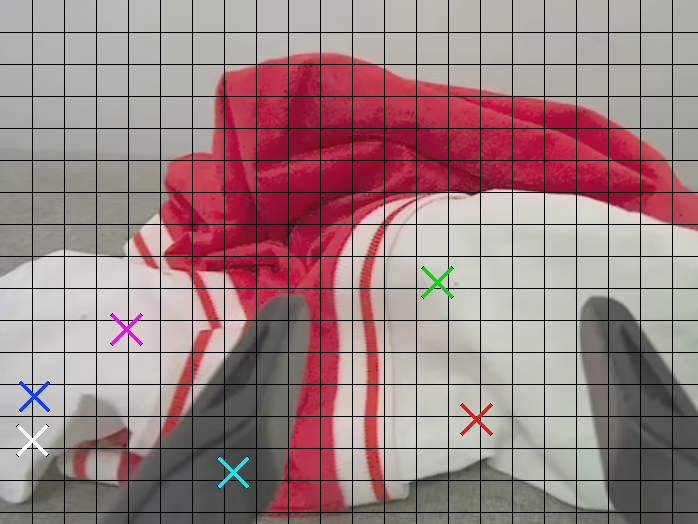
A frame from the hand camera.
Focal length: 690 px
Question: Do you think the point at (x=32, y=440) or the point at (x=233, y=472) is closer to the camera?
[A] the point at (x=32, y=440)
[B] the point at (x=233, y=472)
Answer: [B]

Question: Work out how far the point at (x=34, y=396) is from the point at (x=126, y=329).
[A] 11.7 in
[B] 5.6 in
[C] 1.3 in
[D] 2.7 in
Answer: [C]

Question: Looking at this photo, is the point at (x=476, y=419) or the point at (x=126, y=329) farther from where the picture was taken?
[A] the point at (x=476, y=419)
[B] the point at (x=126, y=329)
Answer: [B]

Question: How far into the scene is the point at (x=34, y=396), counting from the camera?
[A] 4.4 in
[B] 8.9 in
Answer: [B]

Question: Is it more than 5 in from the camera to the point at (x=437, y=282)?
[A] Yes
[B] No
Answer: [A]

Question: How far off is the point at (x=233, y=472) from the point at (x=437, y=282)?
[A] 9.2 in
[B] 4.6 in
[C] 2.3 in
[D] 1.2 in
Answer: [B]

